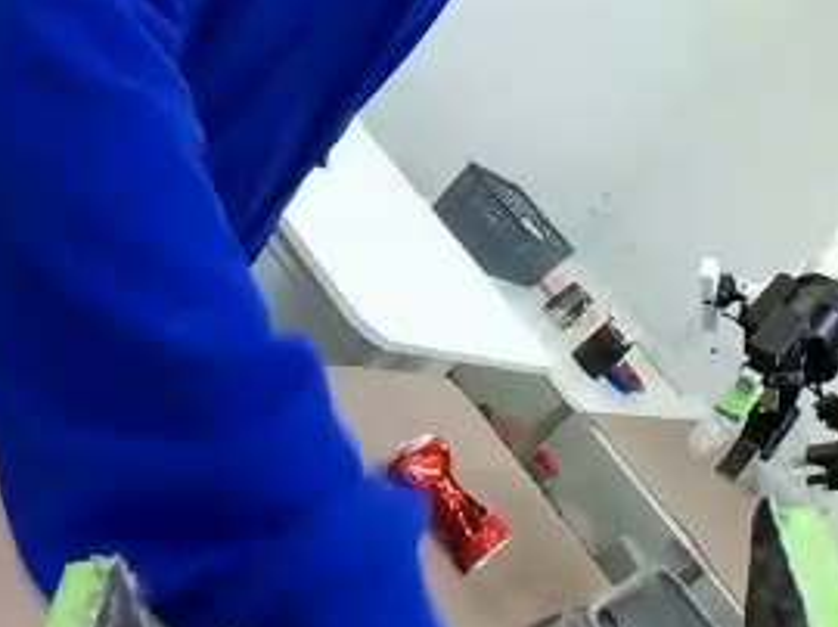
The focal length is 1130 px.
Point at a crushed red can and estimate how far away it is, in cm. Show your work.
Pixel: (470, 529)
Edges: (410, 446), (489, 557)
Span in the image = √((489 - 410)² + (557 - 446)²) = 136 px
Real span ≈ 11.8 cm
Distance from the camera = focal length · real span / span in the image = 1130 · 11.8 / 136 = 98.0 cm
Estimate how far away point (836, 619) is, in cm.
11.4
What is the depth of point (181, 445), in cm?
37.4
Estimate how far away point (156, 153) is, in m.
0.40
